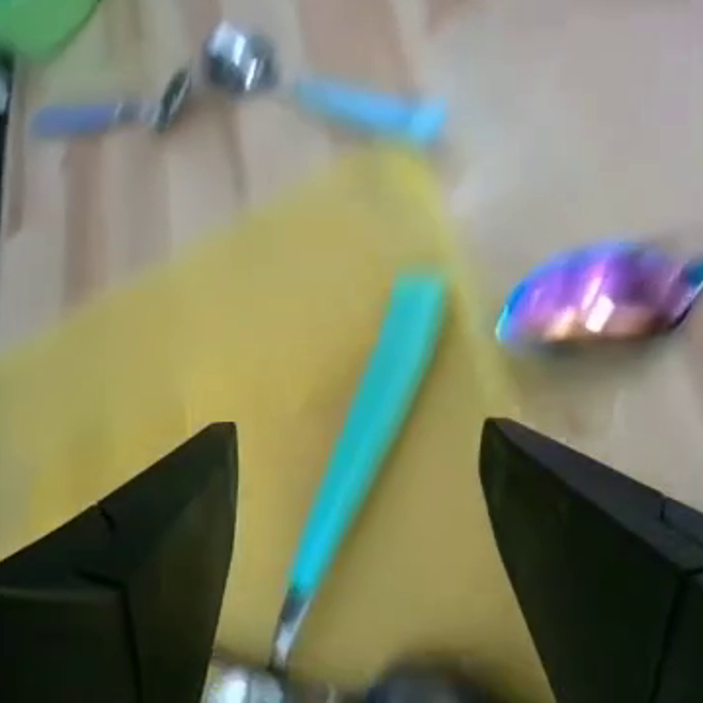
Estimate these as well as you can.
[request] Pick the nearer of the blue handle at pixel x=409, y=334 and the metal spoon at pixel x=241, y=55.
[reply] The blue handle is nearer.
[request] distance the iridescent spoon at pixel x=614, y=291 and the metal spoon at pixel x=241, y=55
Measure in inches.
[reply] Around 8 inches.
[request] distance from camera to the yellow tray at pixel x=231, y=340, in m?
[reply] Depth: 0.27 meters.
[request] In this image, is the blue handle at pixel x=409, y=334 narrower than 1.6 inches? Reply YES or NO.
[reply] YES
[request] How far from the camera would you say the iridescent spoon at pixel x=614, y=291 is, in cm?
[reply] 18 centimeters or so.
